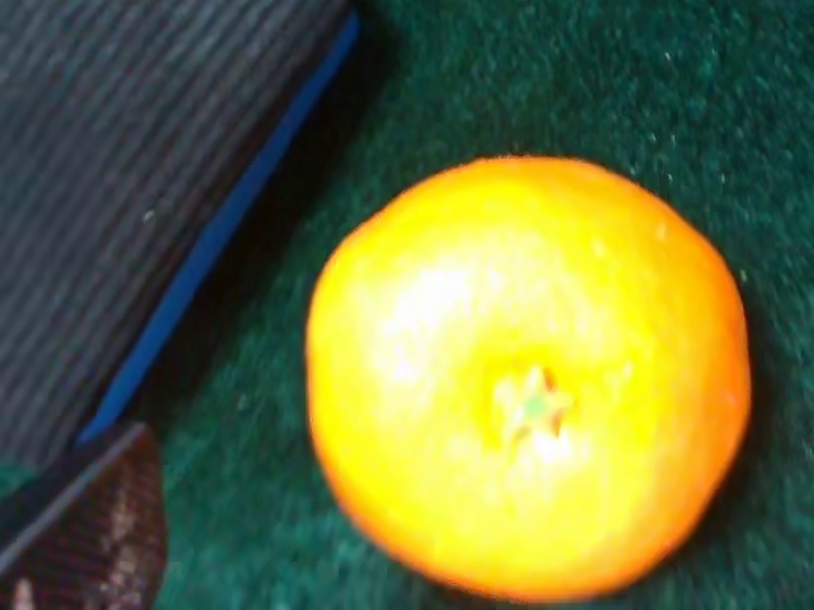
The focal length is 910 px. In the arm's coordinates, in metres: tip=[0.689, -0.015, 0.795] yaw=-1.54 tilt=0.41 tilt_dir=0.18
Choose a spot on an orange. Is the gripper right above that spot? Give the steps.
Orange: pixel (528, 374)
Going straight down, the gripper lands at: (518, 466)
Error right in the image ≈ 0.001 m
Error up in the image ≈ 0.013 m
Image right, in the arm's axes = (cos(yaw), sin(yaw)) = (cos(-1.54), sin(-1.54)) = (0.031, -1.000)
Image up, in the arm's axes = (-sin(yaw), cos(yaw)) = (1.000, 0.031)
Move = error right · image right + error up · image up = 0.001 · (0.031, -1.000) + 0.013 · (1.000, 0.031) = (0.013, -0.001) m
New position = tip + move = (0.689, -0.015) + (0.013, -0.001) = (0.702, -0.016) m
Distance to move = √(0.013² + (-0.001)²) = 0.013 m
Lined up (within 0.02 m)? 0.013 < 0.02, so yes
